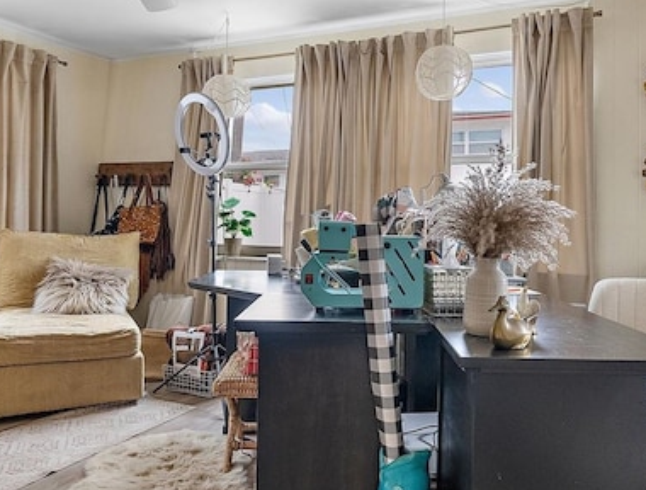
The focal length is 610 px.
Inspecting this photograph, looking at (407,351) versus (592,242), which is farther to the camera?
(592,242)

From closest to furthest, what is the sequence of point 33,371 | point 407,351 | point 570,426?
point 570,426
point 407,351
point 33,371

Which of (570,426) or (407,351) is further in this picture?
(407,351)

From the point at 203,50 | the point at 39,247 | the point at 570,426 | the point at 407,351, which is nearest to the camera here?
the point at 570,426

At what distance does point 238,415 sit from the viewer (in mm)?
2636

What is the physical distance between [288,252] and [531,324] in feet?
8.75

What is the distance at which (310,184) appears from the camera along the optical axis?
421cm

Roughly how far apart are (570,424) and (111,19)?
3789mm

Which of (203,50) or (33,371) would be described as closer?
(33,371)

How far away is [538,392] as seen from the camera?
63.8 inches

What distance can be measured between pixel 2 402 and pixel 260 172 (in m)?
2.35

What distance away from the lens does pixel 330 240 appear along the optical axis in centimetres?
199

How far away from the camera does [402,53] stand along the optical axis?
13.1ft

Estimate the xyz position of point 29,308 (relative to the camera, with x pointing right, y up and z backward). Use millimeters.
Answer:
(-1887, -408, -3821)

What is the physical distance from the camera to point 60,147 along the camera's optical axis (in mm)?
4706

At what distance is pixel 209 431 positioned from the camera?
3.16m

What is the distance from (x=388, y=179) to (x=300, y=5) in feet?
4.08

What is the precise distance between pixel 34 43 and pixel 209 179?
185cm

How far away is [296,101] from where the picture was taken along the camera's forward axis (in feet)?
14.0

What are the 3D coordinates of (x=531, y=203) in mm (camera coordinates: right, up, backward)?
(566, 117, -1724)

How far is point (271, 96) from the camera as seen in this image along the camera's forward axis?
4623 millimetres

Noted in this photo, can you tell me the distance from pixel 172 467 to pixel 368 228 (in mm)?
1539

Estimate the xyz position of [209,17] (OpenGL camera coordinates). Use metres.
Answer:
(-0.78, 1.56, -4.08)
